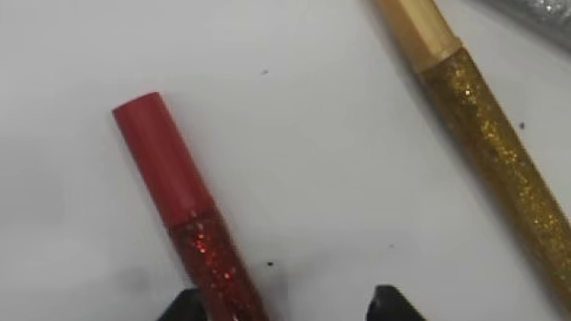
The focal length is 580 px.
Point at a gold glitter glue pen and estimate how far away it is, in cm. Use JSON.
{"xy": [489, 139], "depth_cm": 15.5}
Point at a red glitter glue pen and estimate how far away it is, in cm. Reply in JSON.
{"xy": [223, 289], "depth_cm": 14.3}
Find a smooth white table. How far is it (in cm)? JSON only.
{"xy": [53, 64], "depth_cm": 14.4}
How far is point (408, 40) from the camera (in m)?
0.152
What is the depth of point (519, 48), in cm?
16.7
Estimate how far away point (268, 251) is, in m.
0.157
